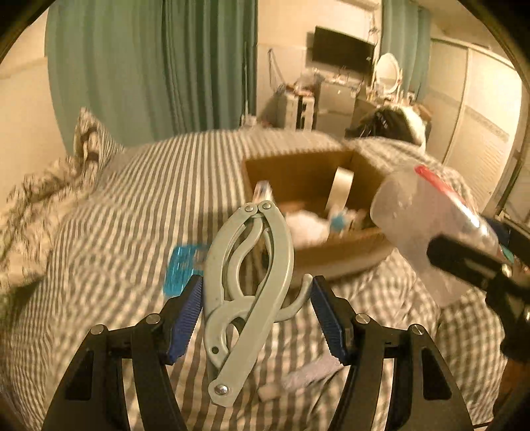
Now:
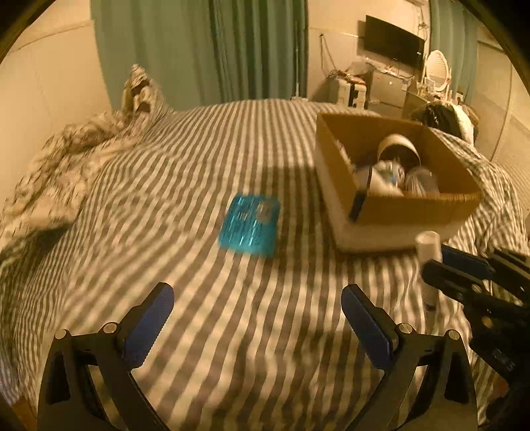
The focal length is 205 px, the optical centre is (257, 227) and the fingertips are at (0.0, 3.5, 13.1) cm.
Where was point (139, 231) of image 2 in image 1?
[99, 291]
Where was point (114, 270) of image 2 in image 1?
[86, 328]
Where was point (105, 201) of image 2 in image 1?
[68, 260]
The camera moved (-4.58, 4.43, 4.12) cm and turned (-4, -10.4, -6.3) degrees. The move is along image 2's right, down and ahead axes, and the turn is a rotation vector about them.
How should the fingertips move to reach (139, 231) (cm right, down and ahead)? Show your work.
In image 1: (99, 291)
Lens distortion: too large to triangulate
Depth ≈ 20.3 cm
Right of the camera ≈ -13.2 cm
Down from the camera ≈ 0.5 cm
Offset = (right, down, depth) - fingertips = (-13.2, 0.5, 20.3) - (0.0, 3.5, 13.1) = (-13.2, -3.0, 7.2) cm
Is that point where the fingertips would close? no
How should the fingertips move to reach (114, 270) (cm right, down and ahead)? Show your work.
In image 1: (86, 328)
Lens distortion: too large to triangulate
Depth ≈ 14.6 cm
Right of the camera ≈ -12.7 cm
Down from the camera ≈ 3.8 cm
Offset = (right, down, depth) - fingertips = (-12.7, 3.8, 14.6) - (0.0, 3.5, 13.1) = (-12.7, 0.3, 1.5) cm
Is that point where the fingertips would close? no
